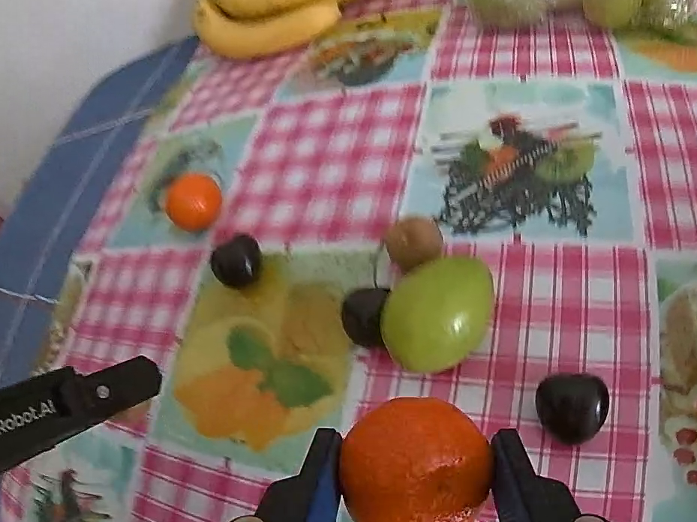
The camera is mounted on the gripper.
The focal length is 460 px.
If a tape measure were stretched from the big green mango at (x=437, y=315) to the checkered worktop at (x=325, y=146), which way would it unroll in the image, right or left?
left
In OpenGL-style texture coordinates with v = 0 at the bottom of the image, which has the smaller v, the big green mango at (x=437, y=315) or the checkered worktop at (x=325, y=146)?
the big green mango
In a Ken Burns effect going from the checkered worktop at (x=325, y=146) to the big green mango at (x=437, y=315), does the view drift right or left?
right
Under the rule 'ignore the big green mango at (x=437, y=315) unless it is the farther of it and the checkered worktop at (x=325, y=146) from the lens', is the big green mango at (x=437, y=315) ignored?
yes
